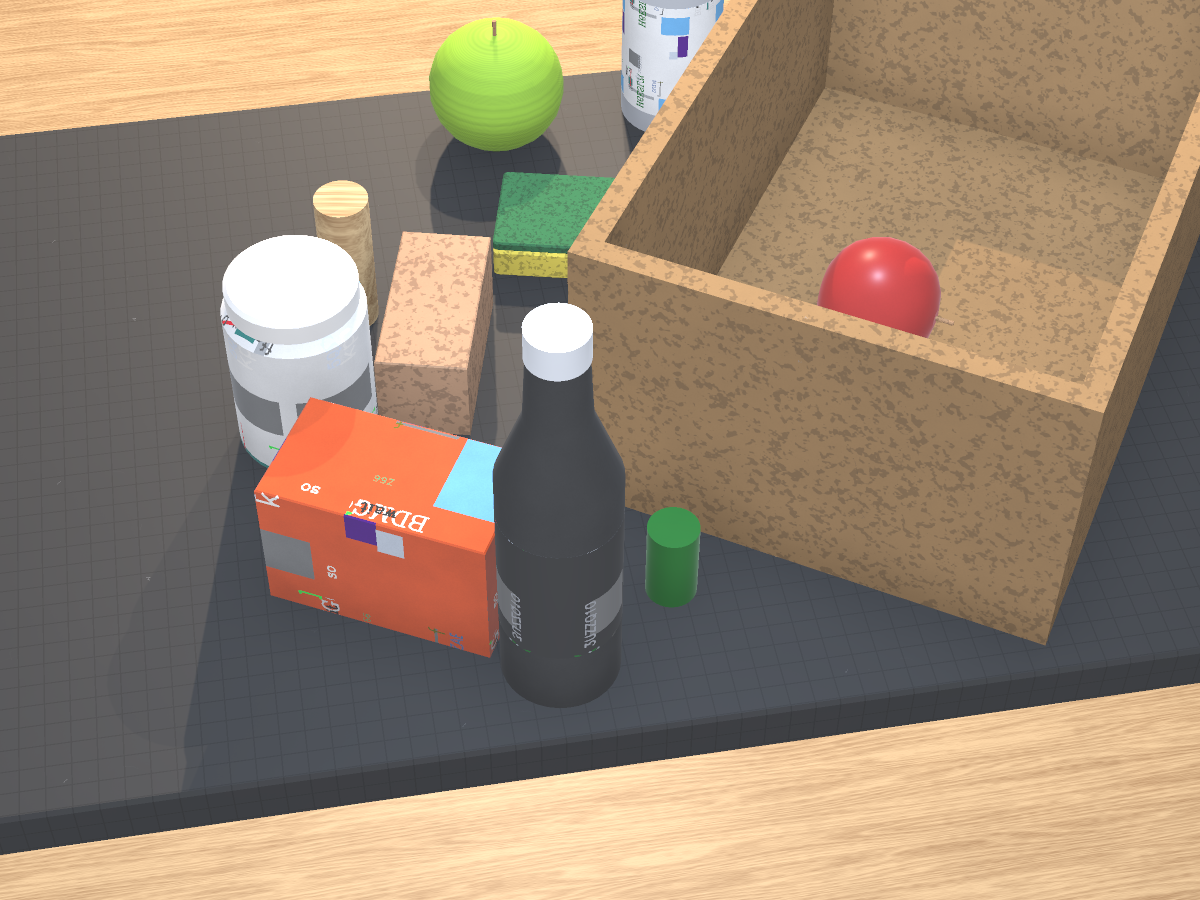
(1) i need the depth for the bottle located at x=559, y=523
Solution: 100.1 cm.
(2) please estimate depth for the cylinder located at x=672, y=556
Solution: 111.6 cm.
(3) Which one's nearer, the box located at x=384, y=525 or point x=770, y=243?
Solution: The box located at x=384, y=525.
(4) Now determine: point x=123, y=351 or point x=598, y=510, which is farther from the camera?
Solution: Point x=123, y=351.
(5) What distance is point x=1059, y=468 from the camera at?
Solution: 104.1 cm.
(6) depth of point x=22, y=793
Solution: 106.9 cm.
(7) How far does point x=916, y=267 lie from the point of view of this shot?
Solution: 121.5 cm.
